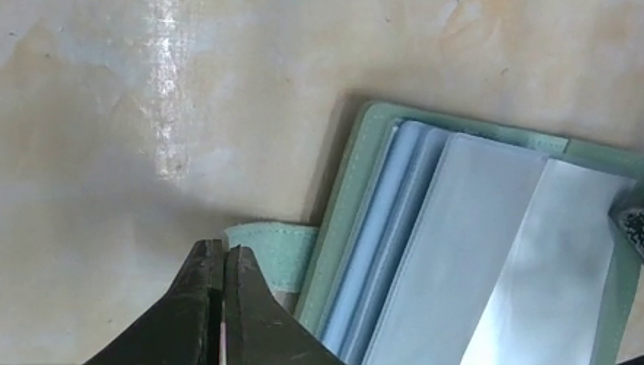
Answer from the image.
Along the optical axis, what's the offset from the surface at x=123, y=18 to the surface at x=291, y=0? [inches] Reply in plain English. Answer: Approximately 0.9 inches.
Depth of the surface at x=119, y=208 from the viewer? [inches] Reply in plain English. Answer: Its depth is about 6.1 inches.
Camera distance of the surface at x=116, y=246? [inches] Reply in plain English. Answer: Somewhere near 6.2 inches.
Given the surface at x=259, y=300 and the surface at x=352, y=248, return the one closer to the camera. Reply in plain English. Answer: The surface at x=259, y=300.
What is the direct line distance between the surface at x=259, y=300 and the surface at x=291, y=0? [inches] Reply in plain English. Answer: Estimated: 3.5 inches.
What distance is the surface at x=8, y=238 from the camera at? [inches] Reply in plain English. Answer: Looks like 5.5 inches.
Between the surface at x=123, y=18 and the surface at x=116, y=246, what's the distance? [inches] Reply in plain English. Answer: ~2.3 inches
